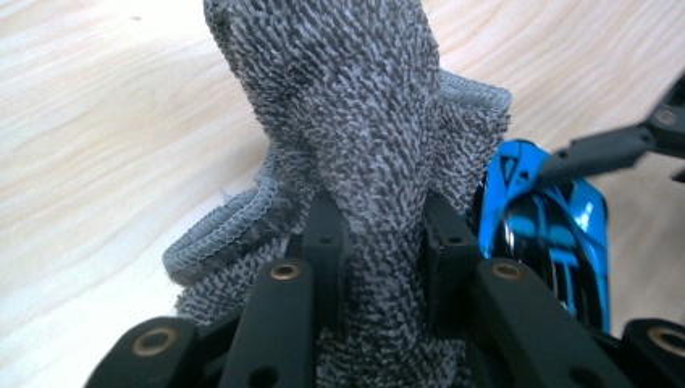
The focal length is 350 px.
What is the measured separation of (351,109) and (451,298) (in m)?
0.045

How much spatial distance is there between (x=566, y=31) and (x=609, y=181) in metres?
0.109

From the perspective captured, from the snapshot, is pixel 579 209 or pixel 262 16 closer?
pixel 262 16

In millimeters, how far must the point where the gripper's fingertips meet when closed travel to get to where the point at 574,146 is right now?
88

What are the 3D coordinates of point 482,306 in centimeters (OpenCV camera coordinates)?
(2.5, 2.0, 6.2)

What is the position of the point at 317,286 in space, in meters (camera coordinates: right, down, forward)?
(-0.005, 0.019, 0.071)

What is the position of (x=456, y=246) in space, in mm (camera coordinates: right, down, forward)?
(23, 10, 68)

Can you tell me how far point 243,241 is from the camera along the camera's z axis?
3.34 inches

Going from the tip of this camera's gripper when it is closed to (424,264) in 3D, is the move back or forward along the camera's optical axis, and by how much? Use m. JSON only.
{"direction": "back", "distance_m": 0.035}

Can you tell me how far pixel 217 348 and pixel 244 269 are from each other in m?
0.026

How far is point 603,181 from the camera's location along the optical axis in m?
0.193

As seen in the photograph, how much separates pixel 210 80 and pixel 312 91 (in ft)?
0.370

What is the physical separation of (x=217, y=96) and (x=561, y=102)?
0.197 m

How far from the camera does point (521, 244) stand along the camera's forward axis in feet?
0.466

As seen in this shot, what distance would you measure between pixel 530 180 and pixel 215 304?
0.140 meters

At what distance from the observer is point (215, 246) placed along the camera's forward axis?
0.084 meters

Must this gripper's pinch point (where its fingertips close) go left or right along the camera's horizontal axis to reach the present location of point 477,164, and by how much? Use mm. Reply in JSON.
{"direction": "right", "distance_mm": 27}

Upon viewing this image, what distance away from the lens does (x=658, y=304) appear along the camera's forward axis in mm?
174

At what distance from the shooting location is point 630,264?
0.587 feet

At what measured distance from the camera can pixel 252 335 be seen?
0.172 feet

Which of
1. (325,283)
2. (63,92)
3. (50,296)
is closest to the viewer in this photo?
(325,283)

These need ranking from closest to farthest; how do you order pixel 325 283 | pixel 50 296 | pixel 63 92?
pixel 325 283 < pixel 50 296 < pixel 63 92

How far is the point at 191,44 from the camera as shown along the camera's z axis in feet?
0.572

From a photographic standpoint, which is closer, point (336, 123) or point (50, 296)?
point (336, 123)

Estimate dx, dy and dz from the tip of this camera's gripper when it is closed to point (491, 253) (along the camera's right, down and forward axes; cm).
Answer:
(5.0, 1.7, 2.7)

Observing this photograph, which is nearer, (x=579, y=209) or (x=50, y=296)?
(x=50, y=296)

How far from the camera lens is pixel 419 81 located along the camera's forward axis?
0.081m
